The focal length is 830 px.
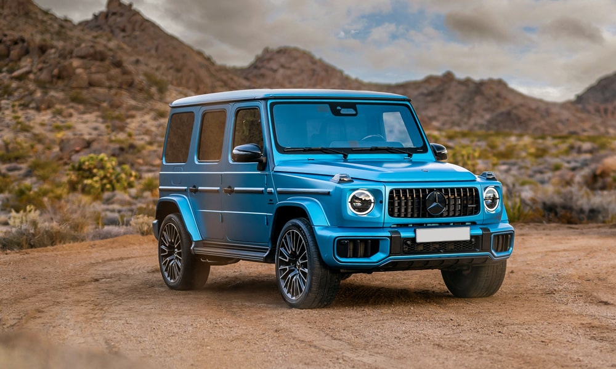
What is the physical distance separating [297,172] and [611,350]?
3244mm

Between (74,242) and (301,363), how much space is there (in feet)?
35.7

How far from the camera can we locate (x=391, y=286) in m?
9.59

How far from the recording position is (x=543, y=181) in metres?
30.2

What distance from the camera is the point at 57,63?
169 ft

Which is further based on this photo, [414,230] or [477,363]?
[414,230]

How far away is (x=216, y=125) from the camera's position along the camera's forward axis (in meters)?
9.13

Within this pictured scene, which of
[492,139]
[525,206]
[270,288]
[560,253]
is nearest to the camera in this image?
[270,288]

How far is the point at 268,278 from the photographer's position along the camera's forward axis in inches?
424

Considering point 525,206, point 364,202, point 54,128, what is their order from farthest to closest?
point 54,128 → point 525,206 → point 364,202

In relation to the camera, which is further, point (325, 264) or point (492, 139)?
point (492, 139)

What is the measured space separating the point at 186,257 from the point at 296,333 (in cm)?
326

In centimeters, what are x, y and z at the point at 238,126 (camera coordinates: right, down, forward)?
(-74, -62, 877)

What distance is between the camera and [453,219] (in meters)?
7.47

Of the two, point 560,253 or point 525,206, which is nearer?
point 560,253

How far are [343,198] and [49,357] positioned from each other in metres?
2.75

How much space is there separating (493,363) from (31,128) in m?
40.8

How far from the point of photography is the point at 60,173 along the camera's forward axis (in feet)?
109

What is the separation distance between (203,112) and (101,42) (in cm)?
6057

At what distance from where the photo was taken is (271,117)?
8.27m

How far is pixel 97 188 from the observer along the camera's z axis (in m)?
24.8

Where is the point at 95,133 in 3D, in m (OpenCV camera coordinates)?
(-11.41, -2.72, 44.44)

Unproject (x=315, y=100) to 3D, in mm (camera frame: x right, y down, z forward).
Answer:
(79, -860, 8484)
